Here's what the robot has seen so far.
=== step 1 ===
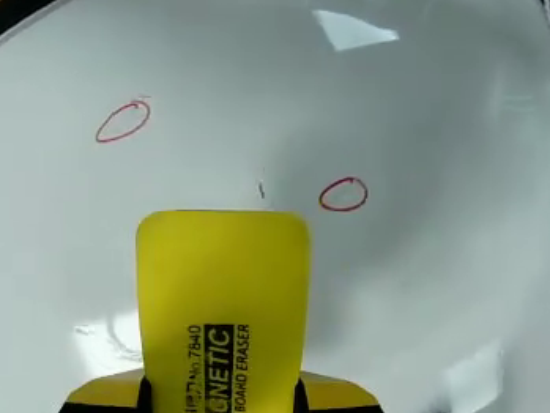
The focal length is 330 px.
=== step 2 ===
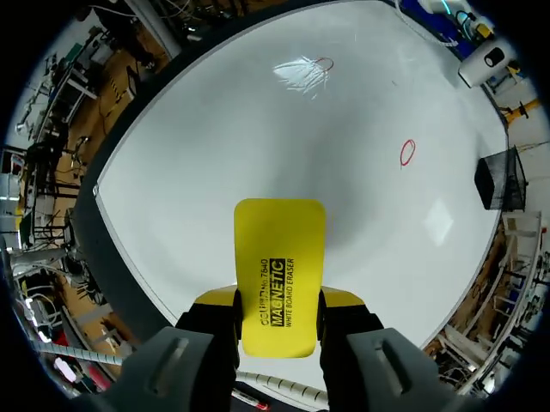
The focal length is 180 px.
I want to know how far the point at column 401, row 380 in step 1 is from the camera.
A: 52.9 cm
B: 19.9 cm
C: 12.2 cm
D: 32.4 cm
B
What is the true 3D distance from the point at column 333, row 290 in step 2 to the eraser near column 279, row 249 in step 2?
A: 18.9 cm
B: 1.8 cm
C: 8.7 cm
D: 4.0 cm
D
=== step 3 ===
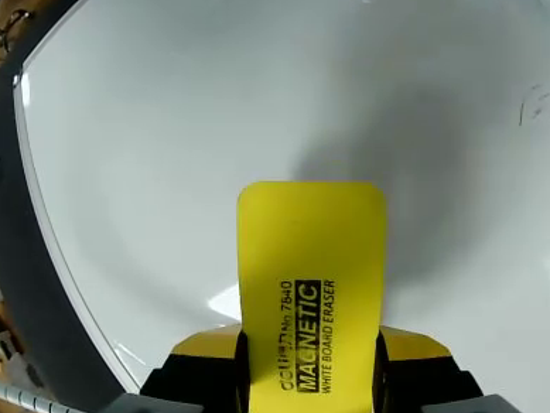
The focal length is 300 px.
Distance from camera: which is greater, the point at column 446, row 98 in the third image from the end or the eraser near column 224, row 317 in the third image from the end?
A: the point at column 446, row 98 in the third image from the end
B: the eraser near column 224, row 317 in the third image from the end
A
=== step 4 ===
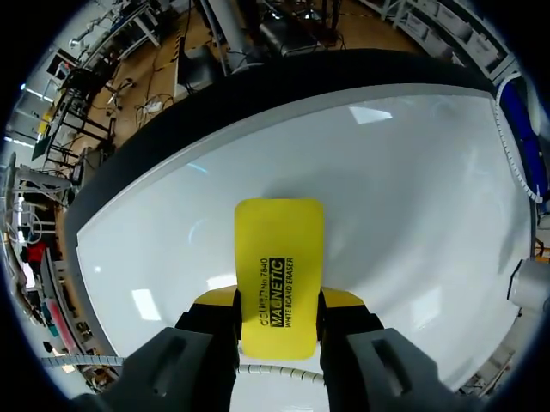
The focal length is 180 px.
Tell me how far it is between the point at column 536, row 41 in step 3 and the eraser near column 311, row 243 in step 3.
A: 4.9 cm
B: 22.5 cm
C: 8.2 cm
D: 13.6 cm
B
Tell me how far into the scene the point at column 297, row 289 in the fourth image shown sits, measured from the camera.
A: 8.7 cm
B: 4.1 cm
A
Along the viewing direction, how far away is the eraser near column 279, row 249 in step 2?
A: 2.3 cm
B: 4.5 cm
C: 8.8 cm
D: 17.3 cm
C
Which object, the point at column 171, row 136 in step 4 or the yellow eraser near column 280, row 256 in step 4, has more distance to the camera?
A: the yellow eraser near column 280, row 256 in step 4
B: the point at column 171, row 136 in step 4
B
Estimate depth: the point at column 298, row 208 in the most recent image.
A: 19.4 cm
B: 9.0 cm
B
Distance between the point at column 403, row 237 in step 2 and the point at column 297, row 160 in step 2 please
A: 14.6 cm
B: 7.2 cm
A
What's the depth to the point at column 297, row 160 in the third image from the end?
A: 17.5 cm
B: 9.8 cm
A
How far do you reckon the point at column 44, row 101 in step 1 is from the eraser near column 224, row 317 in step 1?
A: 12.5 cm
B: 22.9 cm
B
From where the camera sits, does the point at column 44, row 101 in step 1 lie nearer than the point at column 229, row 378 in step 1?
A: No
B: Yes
A
